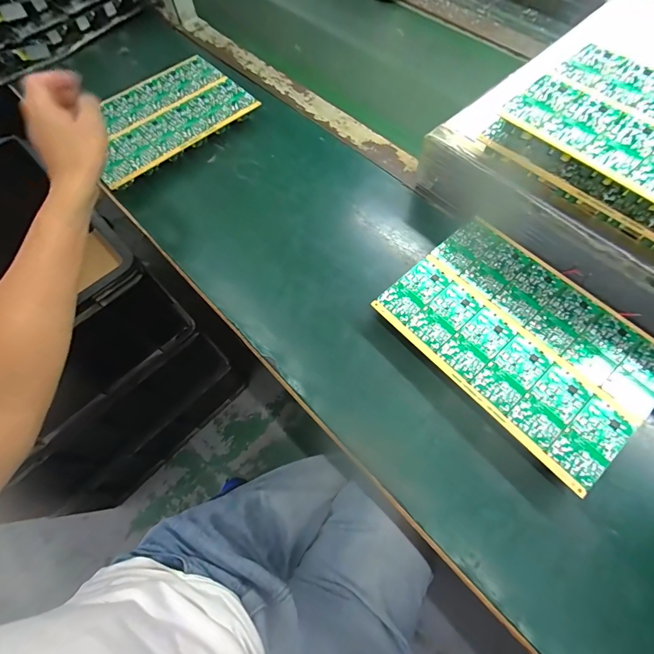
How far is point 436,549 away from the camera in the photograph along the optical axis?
0.935ft

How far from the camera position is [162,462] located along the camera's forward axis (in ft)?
3.415

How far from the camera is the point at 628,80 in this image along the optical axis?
0.328m

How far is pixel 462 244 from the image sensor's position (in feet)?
1.243

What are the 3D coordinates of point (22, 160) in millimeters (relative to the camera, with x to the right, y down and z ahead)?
(-600, -328, 663)

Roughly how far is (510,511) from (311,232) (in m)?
0.357

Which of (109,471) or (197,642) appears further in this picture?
(109,471)

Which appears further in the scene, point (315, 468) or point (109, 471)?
point (109, 471)

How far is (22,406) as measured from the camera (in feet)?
0.980

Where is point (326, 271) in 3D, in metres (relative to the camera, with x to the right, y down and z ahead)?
(0.000, -0.065, 0.400)

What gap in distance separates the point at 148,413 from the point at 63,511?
0.299 meters

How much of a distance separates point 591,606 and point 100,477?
3.072 feet

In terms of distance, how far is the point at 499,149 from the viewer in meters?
0.334

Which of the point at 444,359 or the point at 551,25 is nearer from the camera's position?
the point at 444,359

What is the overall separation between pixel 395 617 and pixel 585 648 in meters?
0.188

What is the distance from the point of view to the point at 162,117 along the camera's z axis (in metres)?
0.499

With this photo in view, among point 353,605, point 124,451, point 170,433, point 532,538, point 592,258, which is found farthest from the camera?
point 170,433

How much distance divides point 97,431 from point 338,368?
0.609m

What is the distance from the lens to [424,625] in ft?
2.914

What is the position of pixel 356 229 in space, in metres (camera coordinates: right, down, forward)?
(0.037, -0.121, 0.421)

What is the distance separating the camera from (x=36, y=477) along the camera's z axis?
636 millimetres

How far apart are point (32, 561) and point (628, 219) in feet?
4.546

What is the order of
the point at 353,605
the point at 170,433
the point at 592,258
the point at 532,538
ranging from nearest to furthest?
the point at 532,538, the point at 592,258, the point at 353,605, the point at 170,433
